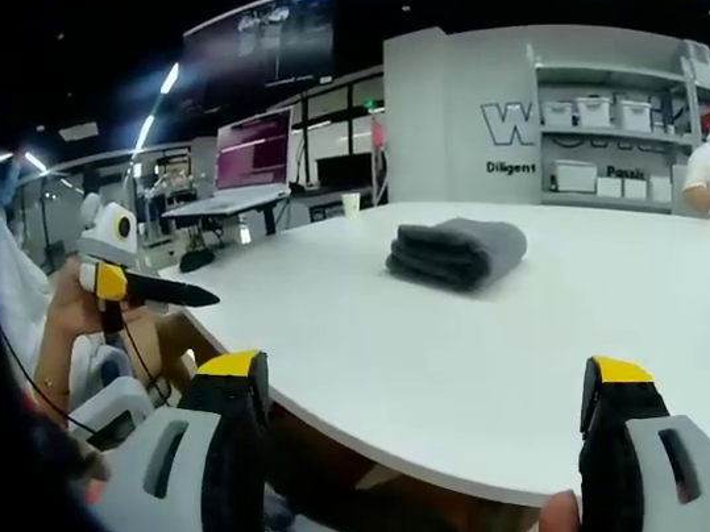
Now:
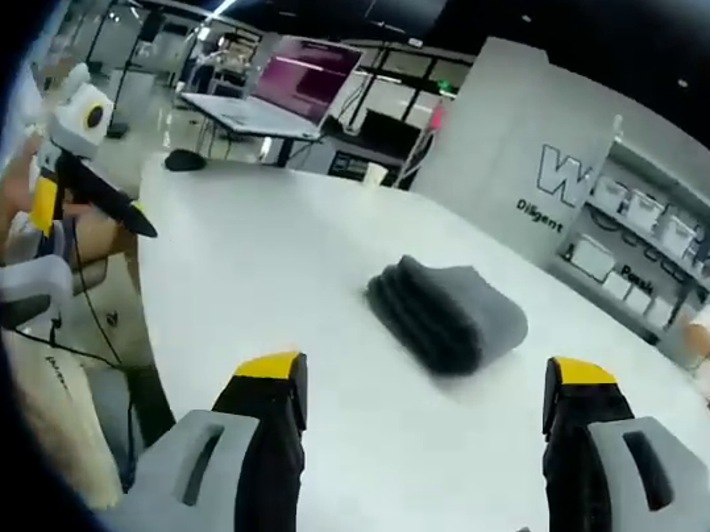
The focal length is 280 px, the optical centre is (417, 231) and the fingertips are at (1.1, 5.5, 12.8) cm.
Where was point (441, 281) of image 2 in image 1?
[434, 227]
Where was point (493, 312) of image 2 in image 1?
[483, 229]
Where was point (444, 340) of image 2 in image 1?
[460, 264]
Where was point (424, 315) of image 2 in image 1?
[436, 256]
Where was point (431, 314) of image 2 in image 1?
[440, 252]
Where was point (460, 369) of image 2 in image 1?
[479, 275]
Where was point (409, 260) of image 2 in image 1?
[403, 227]
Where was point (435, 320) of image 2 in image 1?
[446, 254]
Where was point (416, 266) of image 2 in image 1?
[411, 228]
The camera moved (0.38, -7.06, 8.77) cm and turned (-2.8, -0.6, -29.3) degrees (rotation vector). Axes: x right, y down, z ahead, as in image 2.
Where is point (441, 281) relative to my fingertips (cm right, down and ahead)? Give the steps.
In image 1: (434, 227)
Lens distortion: small
With the camera's turn undone = (434, 227) rotated by (2.8, 0.6, 29.3) degrees = (440, 223)
Parallax in y = 223 - 281 = -58 px
Pixels from centre = 223 - 231 = -8 px
Depth = (focal length × move down - pixels from centre × move ahead) / parallax = (280 × (-7.06) - (-8) × 8.77) / (-58) = (-1976.8 - (-70.16)) / (-58) = -1906.64 / (-58) = 32.9 cm
Right of the camera = (x - centre x) × depth / focal length = (441 - 417) × 32.9 / 280 = 2.8 cm
Down from the camera = (y - centre y) × depth / focal length = (281 - 231) × 32.9 / 280 = 5.9 cm
Offset = (right, down, depth) - fingertips = (2.8, 5.9, 32.9) - (1.1, 5.5, 12.8) = (1.7, 0.4, 20.1) cm
Would closing now pinch that exact spot? no
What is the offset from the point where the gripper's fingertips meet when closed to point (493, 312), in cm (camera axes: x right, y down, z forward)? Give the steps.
In image 1: (483, 229)
Lens distortion: too large to triangulate
Depth by eye ≈ 31.3 cm
Right of the camera ≈ 9.0 cm
Down from the camera ≈ 9.6 cm
Offset = (right, down, depth) - fingertips = (9.0, 9.6, 31.3) - (1.1, 5.5, 12.8) = (7.9, 4.1, 18.5) cm
Would closing now pinch that exact spot? no
